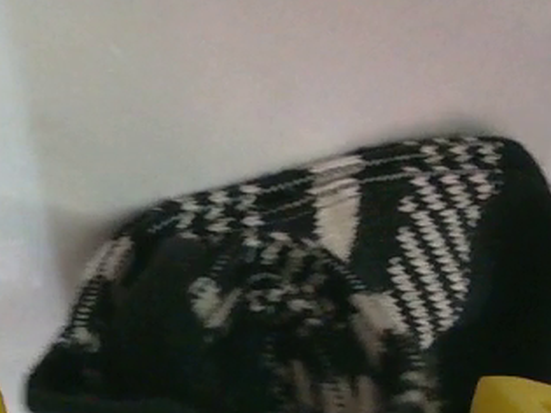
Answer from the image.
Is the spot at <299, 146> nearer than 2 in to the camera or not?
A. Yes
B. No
B
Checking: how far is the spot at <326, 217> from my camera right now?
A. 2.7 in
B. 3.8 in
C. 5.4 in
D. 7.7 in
C
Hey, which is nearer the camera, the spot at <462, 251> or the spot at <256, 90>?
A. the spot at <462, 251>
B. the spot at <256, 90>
B
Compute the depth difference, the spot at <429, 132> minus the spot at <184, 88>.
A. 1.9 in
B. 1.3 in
B
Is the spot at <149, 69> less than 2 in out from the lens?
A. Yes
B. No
B
